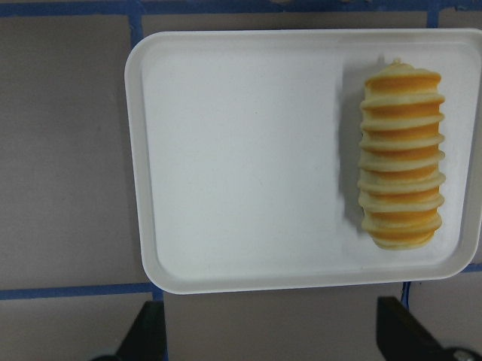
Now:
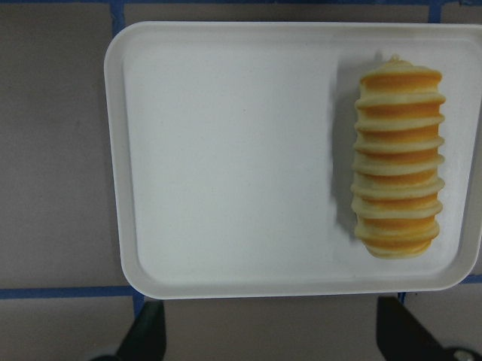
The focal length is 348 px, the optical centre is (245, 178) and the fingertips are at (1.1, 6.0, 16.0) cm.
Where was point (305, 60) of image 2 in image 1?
[312, 65]
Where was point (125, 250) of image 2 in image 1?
[145, 248]
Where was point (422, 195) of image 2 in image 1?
[424, 189]
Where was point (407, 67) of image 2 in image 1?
[408, 70]
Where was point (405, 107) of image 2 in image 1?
[407, 107]
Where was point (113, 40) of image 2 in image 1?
[132, 51]
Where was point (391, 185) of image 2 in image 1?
[396, 180]
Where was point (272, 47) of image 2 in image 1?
[281, 53]
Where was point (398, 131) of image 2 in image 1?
[402, 130]
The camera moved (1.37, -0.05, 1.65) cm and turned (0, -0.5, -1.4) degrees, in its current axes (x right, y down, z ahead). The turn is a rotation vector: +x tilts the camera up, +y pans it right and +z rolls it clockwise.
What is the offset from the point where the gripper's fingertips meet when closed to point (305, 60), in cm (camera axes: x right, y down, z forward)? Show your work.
In image 1: (312, 65)
Lens distortion: small
Without the rotation = (312, 65) rotated by (0, 0.5, 1.4) degrees = (318, 67)
Disparity in x = 318 - 305 = 13 px
Pixels from centre = 318 - 245 = 73 px
Depth = (focal length * move right - pixels from centre * move ahead) / disparity = (348 * 1.37 - 73 * 1.65) / 13 = (476.76 - 120.45) / 13 = 356.31 / 13 = 27.4 cm
Right of the camera = (x - centre x) * depth / focal length = (305 - 245) * 27.4 / 348 = 4.7 cm
Down from the camera = (y - centre y) * depth / focal length = (60 - 178) * 27.4 / 348 = -9.3 cm
Offset = (right, down, depth) - fingertips = (4.7, -9.3, 27.4) - (1.1, 6.0, 16.0) = (3.6, -15.3, 11.4) cm
Between the fingers? no
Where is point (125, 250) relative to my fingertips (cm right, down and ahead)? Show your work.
In image 1: (145, 248)
Lens distortion: small
Without the rotation = (145, 248) rotated by (0, 0.5, 1.4) degrees = (147, 245)
Disparity in x = 147 - 125 = 22 px
Pixels from centre = 147 - 245 = -98 px
Depth = (focal length * move right - pixels from centre * move ahead) / disparity = (348 * 1.37 - (-98) * 1.65) / 22 = (476.76 - (-161.7)) / 22 = 638.46 / 22 = 29.0 cm
Right of the camera = (x - centre x) * depth / focal length = (125 - 245) * 29.0 / 348 = -10.0 cm
Down from the camera = (y - centre y) * depth / focal length = (250 - 178) * 29.0 / 348 = 6.0 cm
Offset = (right, down, depth) - fingertips = (-10.0, 6.0, 29.0) - (1.1, 6.0, 16.0) = (-11.1, 0.0, 13.0) cm
Between the fingers? no
